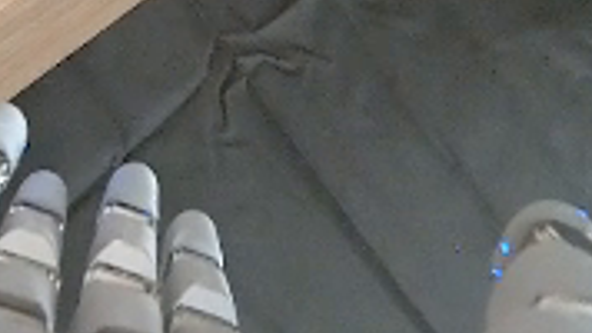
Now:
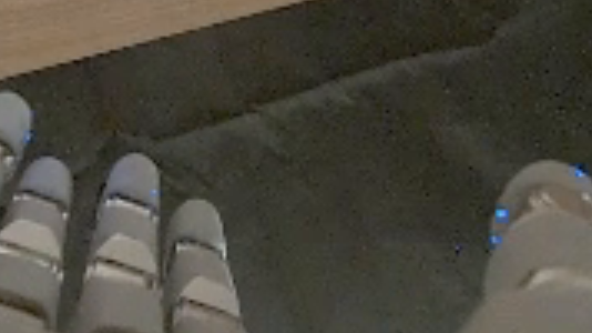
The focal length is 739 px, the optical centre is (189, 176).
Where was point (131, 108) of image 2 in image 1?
[222, 10]
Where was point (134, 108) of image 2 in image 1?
[225, 9]
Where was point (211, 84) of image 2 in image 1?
out of view
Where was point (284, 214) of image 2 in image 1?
[395, 54]
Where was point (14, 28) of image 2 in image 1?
out of view
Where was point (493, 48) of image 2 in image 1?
out of view
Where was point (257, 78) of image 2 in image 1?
out of view
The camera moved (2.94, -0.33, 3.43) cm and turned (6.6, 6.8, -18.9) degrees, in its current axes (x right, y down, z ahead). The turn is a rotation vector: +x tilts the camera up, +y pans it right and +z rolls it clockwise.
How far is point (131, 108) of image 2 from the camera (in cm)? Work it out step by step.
In image 1: (222, 10)
Lens distortion: small, but non-square pixels can throw off triangulation
Estimated depth ≈ 55.0 cm
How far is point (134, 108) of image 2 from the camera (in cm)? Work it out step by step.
In image 1: (225, 9)
Lens distortion: small, but non-square pixels can throw off triangulation
Estimated depth ≈ 55.1 cm
